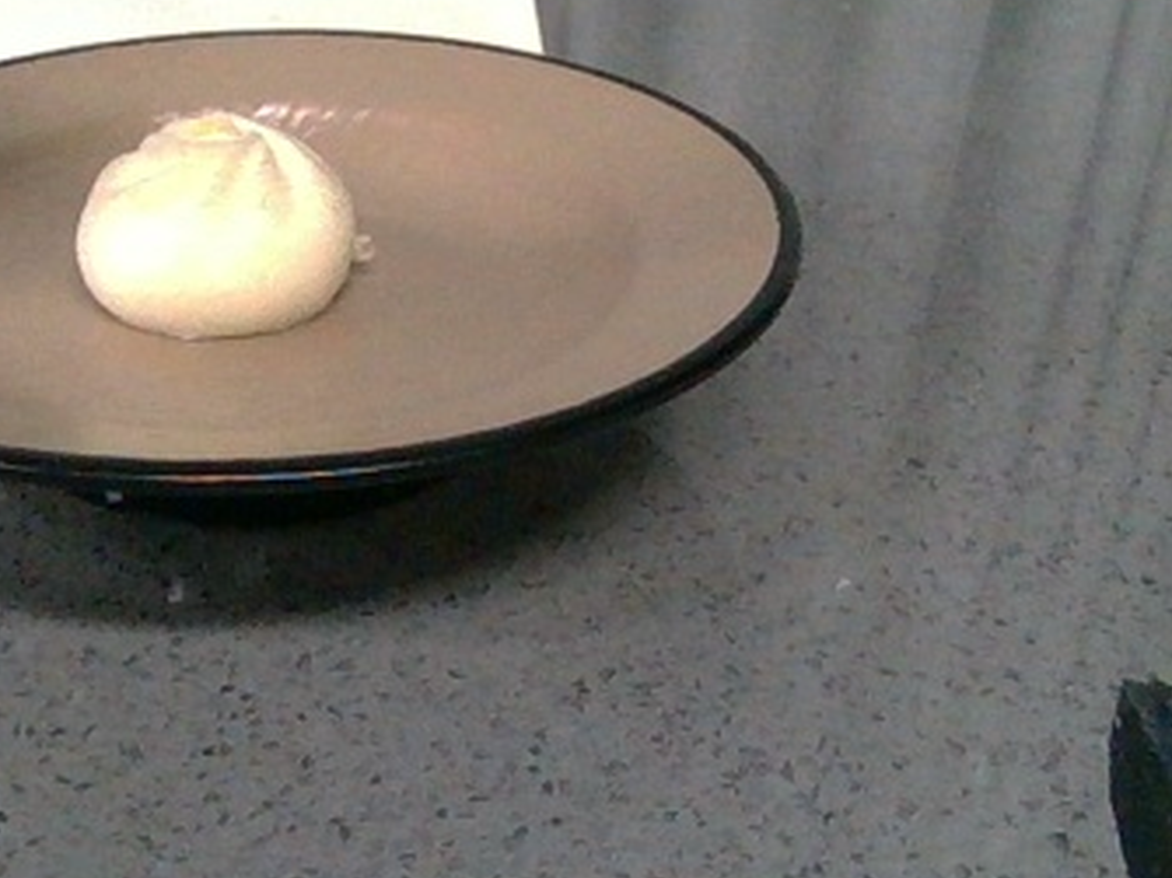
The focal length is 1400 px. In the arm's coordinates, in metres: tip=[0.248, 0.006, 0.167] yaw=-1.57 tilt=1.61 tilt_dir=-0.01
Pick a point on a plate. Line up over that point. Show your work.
Plate: pixel (586, 243)
Where the gripper would land: below the image
Offset right in the image ≈ 0.032 m
Offset up in the image ≈ 0.213 m
Image right, in the arm's axes = (cos(yaw), sin(yaw)) = (cos(-1.57), sin(-1.57)) = (0.001, -1.000)
Image up, in the arm's axes = (-sin(yaw), cos(yaw)) = (1.000, 0.001)
Move = offset right × image right + offset up × image up = 0.032 × (0.001, -1.000) + 0.213 × (1.000, 0.001) = (0.213, -0.032) m
New position = tip + move = (0.248, 0.006) + (0.213, -0.032) = (0.461, -0.026) m
Distance to move = √(0.213² + (-0.032)²) = 0.215 m
Lined up already (within 0.02 m)? 0.215 ≥ 0.02, so no
